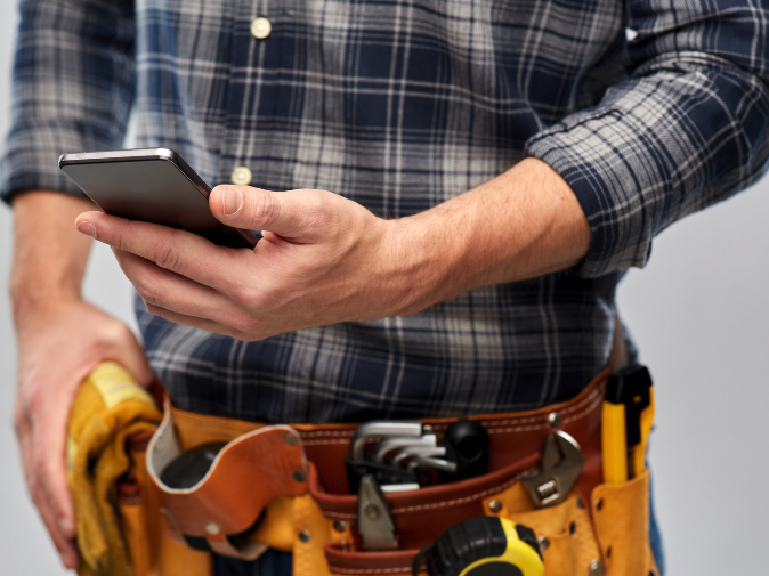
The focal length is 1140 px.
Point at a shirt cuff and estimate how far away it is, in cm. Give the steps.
Location: (600, 187)
Opposite edges: (574, 116), (630, 266)
Apparent size = √((630 - 574)² + (266 - 116)²) = 160 px
Real size ≈ 10.7 cm
Depth = focal length × real size / apparent size = 1140 × 10.7 / 160 = 76.2 cm
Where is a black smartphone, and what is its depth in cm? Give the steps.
Location: (151, 192)
Opposite edges: (62, 155), (256, 237)
Apparent size = √((256 - 62)² + (237 - 155)²) = 211 px
Real size ≈ 11.9 cm
Depth = focal length × real size / apparent size = 1140 × 11.9 / 211 = 64.3 cm
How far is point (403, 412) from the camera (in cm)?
84.5
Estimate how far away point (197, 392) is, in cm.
89.2
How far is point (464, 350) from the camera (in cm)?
83.5
